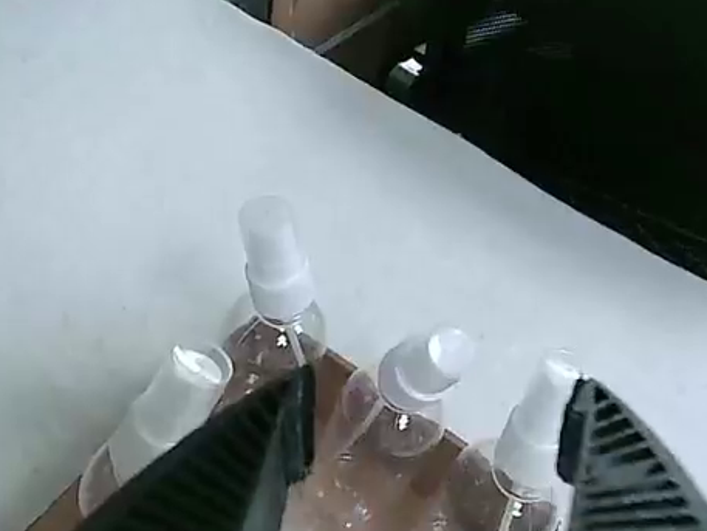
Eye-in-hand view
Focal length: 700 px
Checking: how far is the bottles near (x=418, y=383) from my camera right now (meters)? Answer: 0.229 meters
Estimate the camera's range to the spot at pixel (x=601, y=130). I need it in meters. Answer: 0.556 meters
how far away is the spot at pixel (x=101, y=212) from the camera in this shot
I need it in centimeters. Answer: 39.9 centimeters
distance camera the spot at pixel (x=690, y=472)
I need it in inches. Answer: 14.5 inches
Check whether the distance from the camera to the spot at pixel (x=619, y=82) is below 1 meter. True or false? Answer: true
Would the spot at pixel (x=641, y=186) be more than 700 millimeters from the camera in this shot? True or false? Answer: false
